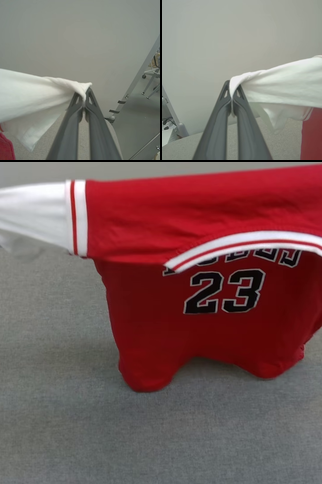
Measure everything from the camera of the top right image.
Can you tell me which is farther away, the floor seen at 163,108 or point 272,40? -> The floor seen at 163,108
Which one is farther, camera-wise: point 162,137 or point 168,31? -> Point 162,137
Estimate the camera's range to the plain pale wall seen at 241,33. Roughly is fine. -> 54 centimetres
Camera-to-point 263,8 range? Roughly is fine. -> 51 centimetres
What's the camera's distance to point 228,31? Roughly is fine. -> 52 centimetres
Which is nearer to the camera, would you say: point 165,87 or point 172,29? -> Point 172,29
